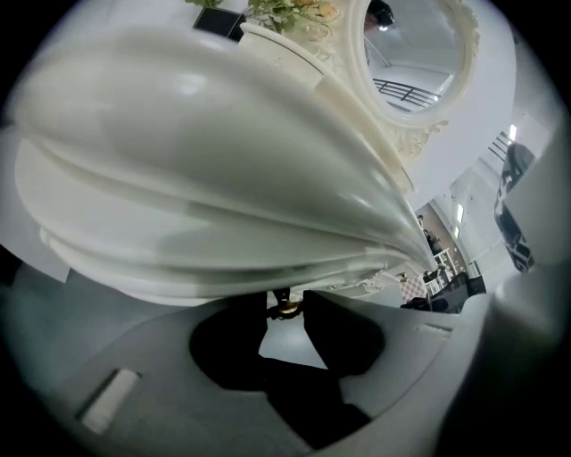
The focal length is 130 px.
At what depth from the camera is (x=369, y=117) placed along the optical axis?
235 mm

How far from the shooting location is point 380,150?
33.4 centimetres

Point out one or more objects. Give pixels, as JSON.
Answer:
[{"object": "small brass drawer knob", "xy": [285, 307]}]

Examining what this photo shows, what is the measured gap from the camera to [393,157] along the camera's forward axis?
0.326m

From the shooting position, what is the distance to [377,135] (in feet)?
0.923

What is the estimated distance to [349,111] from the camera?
0.249m

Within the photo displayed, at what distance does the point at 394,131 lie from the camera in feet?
1.115

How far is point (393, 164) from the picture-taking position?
35.8cm

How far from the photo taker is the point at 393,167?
36.3cm
